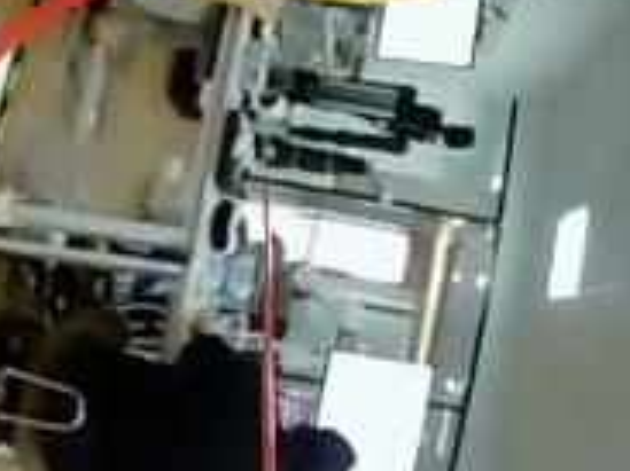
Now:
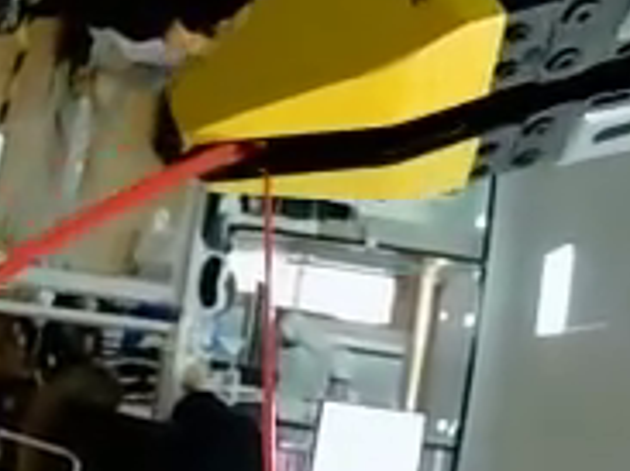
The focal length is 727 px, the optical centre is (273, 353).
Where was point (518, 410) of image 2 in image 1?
[527, 374]
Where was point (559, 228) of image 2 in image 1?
[573, 190]
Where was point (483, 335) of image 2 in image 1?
[495, 296]
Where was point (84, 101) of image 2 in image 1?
[98, 47]
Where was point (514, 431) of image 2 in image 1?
[523, 394]
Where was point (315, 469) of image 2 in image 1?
[320, 417]
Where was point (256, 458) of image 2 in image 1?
[261, 403]
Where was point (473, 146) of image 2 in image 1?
out of view
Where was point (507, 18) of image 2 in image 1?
out of view
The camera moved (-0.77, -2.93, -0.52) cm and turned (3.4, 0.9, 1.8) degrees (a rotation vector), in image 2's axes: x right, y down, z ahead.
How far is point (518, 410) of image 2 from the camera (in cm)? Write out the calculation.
In image 1: (527, 374)
Lens distortion: too large to triangulate
Estimated depth ~ 524.6 cm
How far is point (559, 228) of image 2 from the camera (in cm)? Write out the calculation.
In image 1: (573, 190)
Lens distortion: too large to triangulate
Estimated depth ~ 497.1 cm
